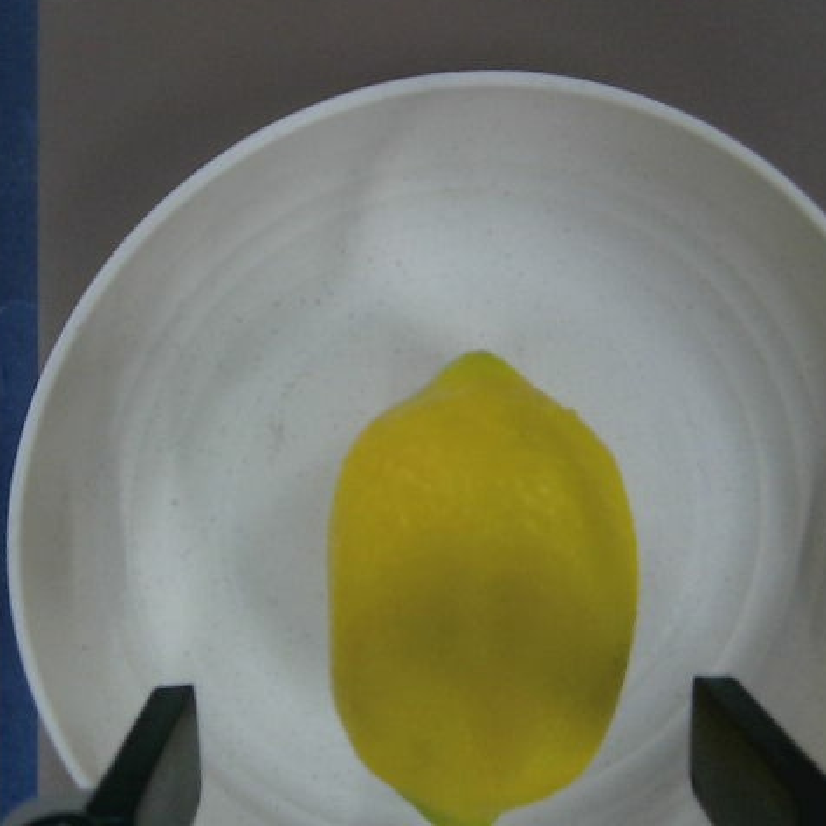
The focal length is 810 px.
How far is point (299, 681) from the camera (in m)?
0.195
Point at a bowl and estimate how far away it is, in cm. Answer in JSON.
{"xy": [568, 227], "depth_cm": 18.3}
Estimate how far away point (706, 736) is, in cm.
13.9
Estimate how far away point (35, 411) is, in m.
0.160
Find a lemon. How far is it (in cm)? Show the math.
Location: (486, 573)
Edge pixels: (330, 589), (636, 589)
Span in pixels = 636 - 330 = 306 px
Actual span ~ 5.4 cm
Distance = focal length * actual span / span in pixels = 810 * 5.4 / 306 = 14.3 cm
